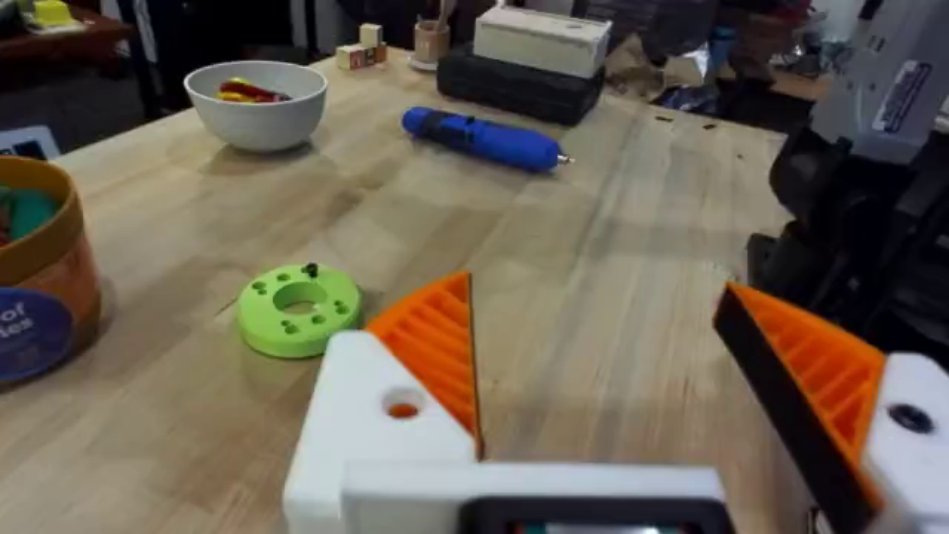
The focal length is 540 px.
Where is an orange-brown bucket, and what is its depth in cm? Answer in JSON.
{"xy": [30, 282], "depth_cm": 30.6}
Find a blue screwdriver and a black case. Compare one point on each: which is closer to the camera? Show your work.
Blue screwdriver: pixel (482, 141), depth ≈ 64.8 cm
Black case: pixel (518, 82), depth ≈ 78.1 cm
Compare the depths: 64.8 < 78.1
Answer: blue screwdriver
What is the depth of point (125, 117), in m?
2.766
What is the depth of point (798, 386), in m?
0.158
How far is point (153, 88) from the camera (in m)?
2.576
